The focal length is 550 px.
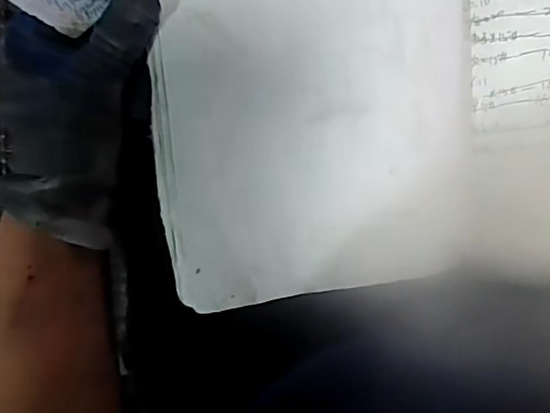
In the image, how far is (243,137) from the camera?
0.305 meters

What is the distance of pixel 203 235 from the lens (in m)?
0.311

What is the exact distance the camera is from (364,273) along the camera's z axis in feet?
1.071

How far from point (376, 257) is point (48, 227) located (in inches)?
6.97

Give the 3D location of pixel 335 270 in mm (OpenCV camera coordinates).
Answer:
(37, 38, 326)

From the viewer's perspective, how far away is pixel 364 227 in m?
0.323

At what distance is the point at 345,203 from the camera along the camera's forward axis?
320 mm

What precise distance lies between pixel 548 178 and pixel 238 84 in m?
0.199

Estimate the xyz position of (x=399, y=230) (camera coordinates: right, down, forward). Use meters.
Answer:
(0.076, 0.015, 0.324)

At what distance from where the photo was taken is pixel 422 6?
0.297 metres

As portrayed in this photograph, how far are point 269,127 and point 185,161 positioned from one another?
0.049 meters

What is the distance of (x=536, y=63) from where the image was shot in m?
0.310

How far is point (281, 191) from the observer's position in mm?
315

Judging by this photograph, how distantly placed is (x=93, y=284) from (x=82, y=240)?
0.096 feet

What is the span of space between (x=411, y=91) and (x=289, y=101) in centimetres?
7.2

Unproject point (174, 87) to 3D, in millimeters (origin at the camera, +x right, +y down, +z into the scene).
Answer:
(-52, -64, 296)

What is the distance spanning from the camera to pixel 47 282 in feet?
1.031

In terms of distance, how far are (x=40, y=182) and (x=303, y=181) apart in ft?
0.444

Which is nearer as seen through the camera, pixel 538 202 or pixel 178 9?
pixel 178 9
